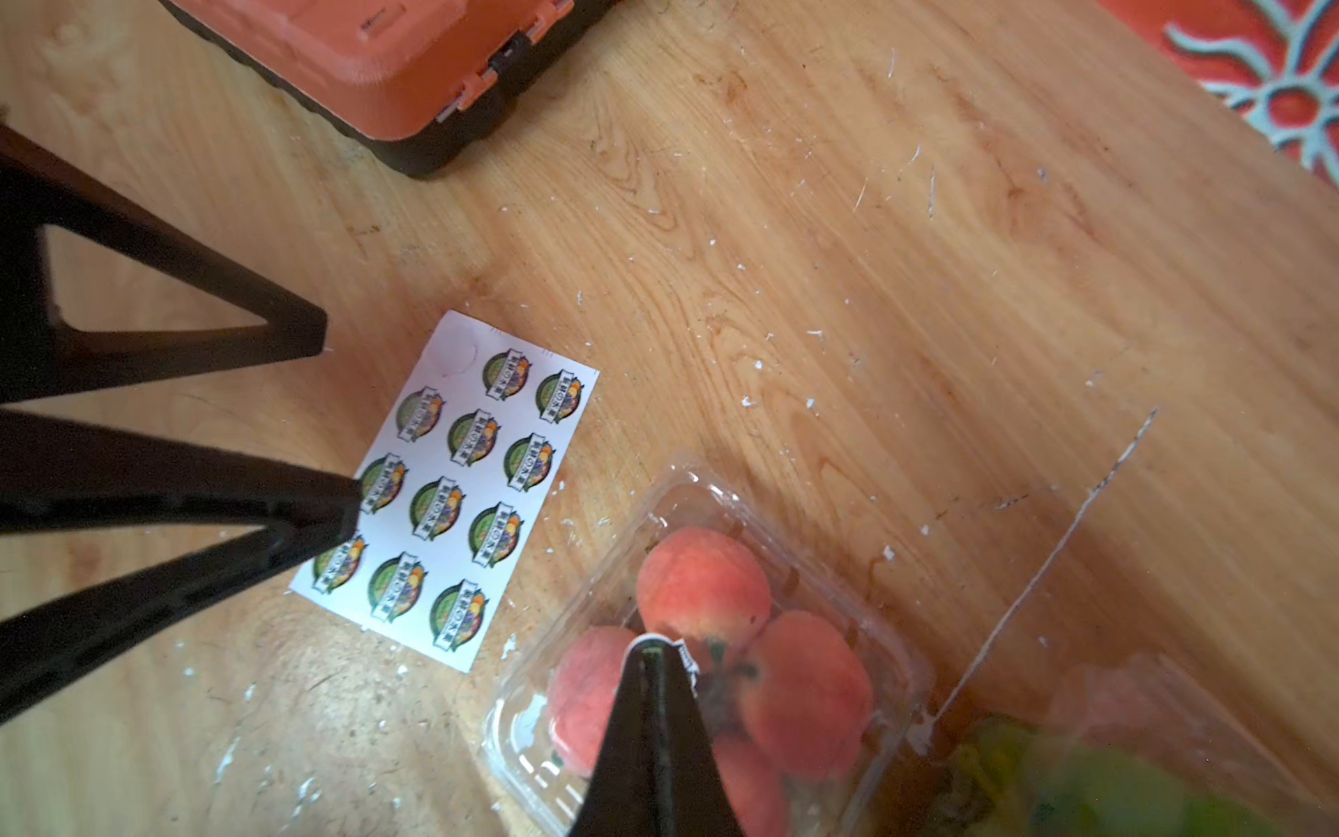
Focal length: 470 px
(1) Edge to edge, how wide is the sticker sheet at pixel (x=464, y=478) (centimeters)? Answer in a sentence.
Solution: Edge to edge, the sticker sheet at pixel (x=464, y=478) spans 7.6 cm.
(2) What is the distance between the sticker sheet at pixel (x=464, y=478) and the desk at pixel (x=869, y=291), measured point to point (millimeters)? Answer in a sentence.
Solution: The estimated distance from the desk at pixel (x=869, y=291) to the sticker sheet at pixel (x=464, y=478) is 201 mm.
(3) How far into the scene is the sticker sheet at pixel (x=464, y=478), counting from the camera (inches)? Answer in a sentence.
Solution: The sticker sheet at pixel (x=464, y=478) sits 7.5 in from the camera.
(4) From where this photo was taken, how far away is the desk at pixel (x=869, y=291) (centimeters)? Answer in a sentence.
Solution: From the lens, the desk at pixel (x=869, y=291) is about 22.7 cm away.
